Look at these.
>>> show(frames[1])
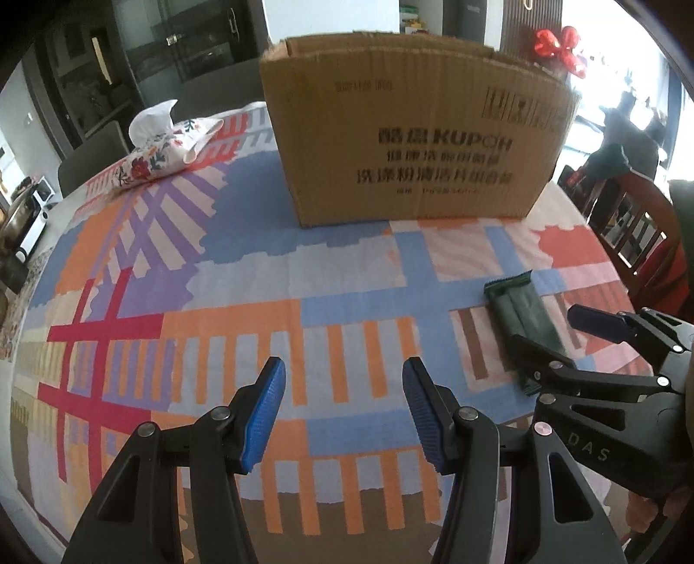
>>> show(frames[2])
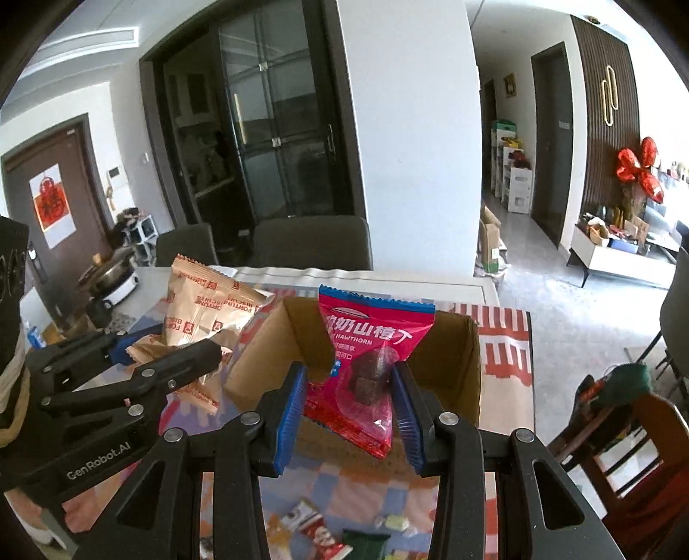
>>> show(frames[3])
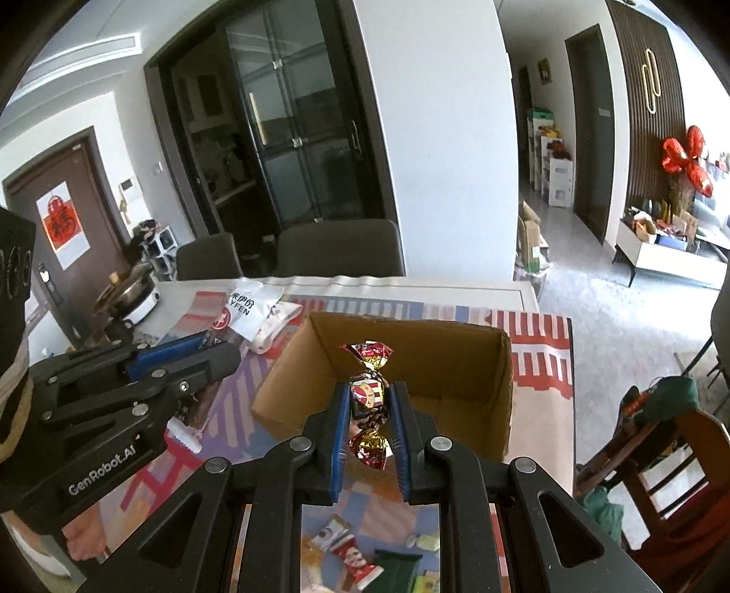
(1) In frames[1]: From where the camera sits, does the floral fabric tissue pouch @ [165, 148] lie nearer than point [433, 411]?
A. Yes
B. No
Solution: B
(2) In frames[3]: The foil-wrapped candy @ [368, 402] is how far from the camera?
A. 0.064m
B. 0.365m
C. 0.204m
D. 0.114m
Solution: D
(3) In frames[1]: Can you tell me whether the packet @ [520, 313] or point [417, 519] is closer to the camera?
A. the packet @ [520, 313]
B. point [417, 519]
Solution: B
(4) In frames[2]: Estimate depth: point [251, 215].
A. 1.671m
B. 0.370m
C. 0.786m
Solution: A
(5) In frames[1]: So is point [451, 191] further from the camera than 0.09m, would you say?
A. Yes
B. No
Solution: A
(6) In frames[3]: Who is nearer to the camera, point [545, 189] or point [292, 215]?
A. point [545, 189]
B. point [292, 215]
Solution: B
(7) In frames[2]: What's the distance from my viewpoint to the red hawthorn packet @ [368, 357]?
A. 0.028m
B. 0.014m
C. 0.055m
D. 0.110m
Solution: D
